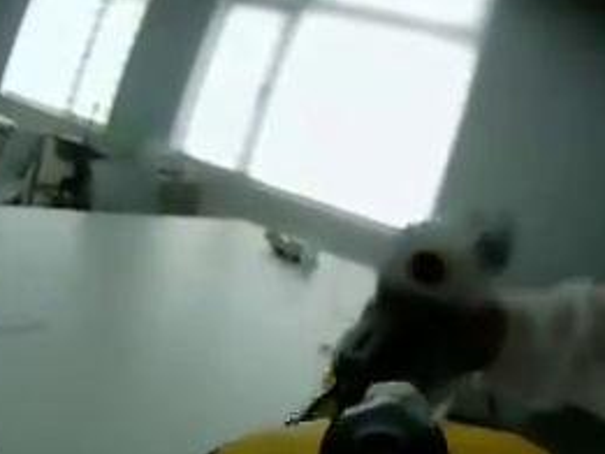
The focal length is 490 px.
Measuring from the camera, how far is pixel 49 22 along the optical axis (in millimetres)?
3474

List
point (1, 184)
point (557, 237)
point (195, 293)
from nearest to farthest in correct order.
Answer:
point (195, 293), point (1, 184), point (557, 237)

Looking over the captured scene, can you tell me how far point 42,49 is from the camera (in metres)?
3.490

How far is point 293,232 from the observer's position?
2.747m

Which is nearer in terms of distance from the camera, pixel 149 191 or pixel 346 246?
pixel 149 191

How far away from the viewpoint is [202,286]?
3.791 feet

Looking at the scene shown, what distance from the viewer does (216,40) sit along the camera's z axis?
2940 millimetres

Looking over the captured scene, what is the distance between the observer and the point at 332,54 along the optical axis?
2.659 meters

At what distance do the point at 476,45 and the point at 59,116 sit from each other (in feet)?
9.773

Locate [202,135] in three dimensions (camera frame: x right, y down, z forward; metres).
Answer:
(-0.628, -0.558, 2.981)

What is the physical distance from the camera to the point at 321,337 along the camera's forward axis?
3.451 feet

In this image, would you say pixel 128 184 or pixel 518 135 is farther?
pixel 518 135

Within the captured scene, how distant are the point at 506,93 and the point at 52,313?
226.7cm

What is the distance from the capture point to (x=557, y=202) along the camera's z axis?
2.180 m

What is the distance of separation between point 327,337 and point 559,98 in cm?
186.9

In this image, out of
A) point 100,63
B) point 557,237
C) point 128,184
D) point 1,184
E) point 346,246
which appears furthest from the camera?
point 100,63

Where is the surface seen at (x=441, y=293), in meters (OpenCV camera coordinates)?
(0.089, 0.043, 0.308)

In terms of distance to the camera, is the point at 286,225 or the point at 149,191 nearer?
the point at 149,191

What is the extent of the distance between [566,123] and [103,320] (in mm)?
2248

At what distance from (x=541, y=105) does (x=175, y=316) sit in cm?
208.2

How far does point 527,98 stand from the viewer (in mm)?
2229

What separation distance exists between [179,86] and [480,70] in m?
1.826

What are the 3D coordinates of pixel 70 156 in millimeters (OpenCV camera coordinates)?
(-1530, -435, 2943)
